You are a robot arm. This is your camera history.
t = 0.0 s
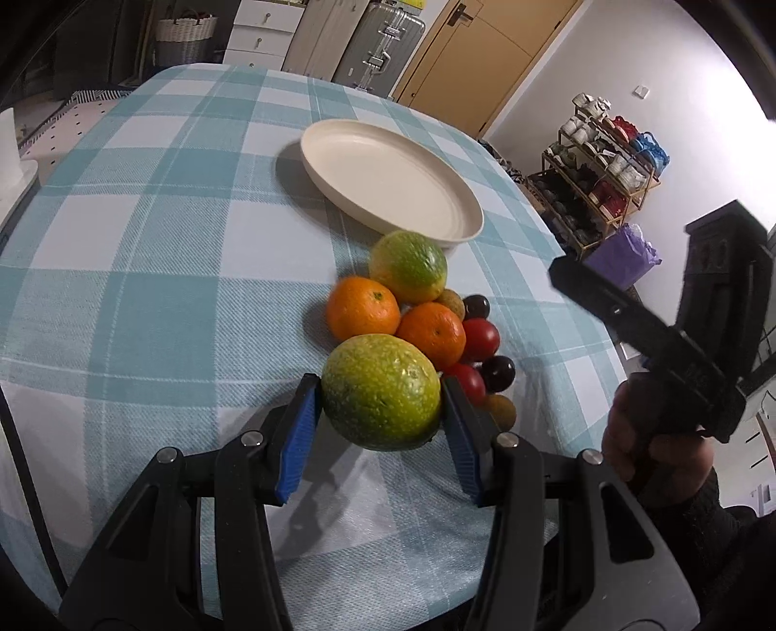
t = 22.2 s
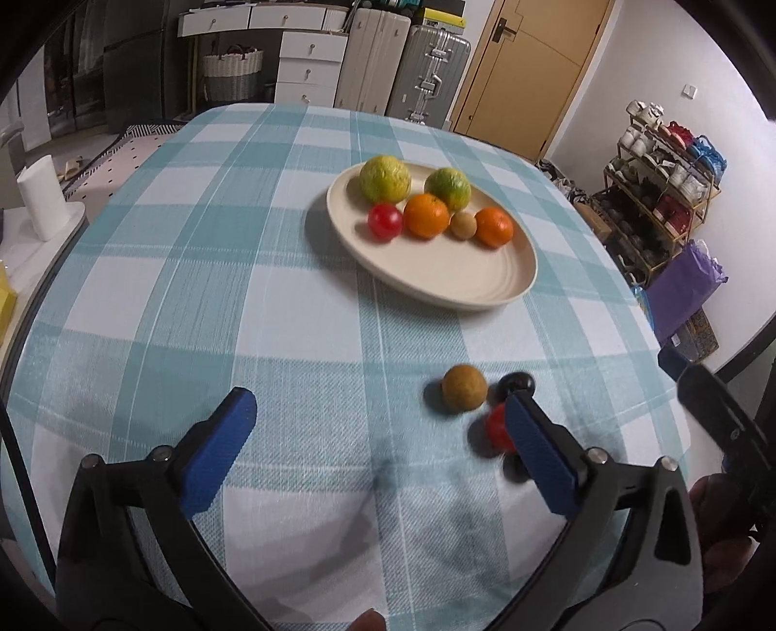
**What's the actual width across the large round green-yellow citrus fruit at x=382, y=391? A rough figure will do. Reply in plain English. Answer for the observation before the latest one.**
0.04 meters wide.

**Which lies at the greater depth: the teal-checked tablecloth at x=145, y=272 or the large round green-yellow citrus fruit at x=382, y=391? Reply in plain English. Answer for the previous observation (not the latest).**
The teal-checked tablecloth lies farther out.

